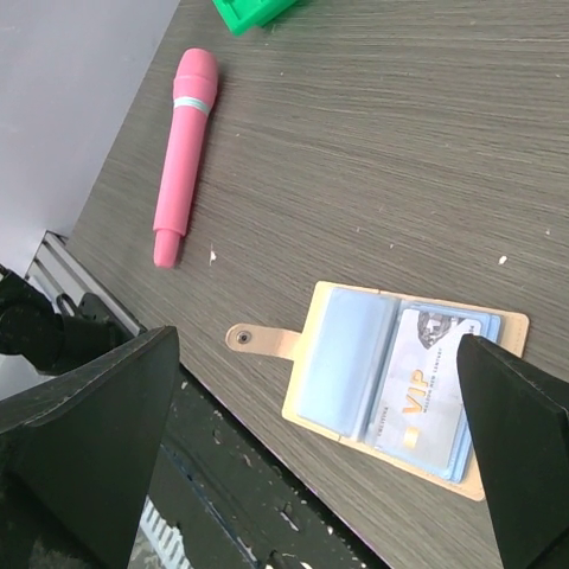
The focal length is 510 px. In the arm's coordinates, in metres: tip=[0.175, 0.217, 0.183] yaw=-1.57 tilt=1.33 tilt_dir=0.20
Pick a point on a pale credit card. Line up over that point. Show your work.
Pale credit card: at (415, 415)
Spot straight below the gripper: (520, 411)
Offset right in the image ≈ -0.058 m
Offset up in the image ≈ 0.002 m
Image right, in the arm's axes = (cos(yaw), sin(yaw)) = (cos(-1.57), sin(-1.57)) = (0.001, -1.000)
Image up, in the arm's axes = (-sin(yaw), cos(yaw)) = (1.000, 0.001)
Move = offset right * image right + offset up * image up = -0.058 * (0.001, -1.000) + 0.002 * (1.000, 0.001) = (0.002, 0.058) m
New position = tip + move = (0.175, 0.217) + (0.002, 0.058) = (0.177, 0.275) m
Distance to move = sqrt(0.002^2 + 0.058^2) = 0.058 m
Lined up before the move (within 0.02 m)? 0.058 >= 0.02, so no
